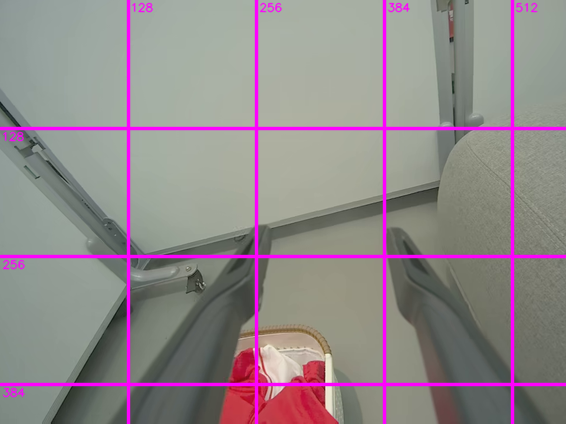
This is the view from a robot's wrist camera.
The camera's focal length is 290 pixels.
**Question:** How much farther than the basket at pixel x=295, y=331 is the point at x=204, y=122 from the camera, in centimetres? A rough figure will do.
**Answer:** roughly 25 cm

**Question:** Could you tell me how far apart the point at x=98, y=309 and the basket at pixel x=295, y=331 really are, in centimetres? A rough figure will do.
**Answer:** roughly 58 cm

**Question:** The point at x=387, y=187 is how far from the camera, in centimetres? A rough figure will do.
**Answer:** roughly 77 cm

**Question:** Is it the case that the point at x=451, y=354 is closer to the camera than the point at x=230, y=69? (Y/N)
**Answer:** Y

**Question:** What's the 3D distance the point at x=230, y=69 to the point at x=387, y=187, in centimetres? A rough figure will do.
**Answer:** roughly 48 cm

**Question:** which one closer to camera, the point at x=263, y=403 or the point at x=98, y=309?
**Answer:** the point at x=263, y=403

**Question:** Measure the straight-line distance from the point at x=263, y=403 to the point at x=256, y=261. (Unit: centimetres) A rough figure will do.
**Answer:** roughly 40 cm

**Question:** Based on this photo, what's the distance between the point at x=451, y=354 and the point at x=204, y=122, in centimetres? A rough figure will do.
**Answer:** roughly 74 cm

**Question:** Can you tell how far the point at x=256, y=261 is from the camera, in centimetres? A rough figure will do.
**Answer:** roughly 9 cm

